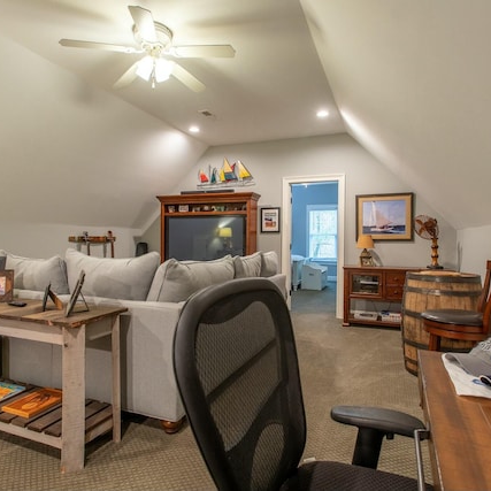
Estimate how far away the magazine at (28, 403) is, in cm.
183.9
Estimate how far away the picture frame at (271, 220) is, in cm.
518.8
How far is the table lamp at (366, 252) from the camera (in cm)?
445.5
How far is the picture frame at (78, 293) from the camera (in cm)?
163.2
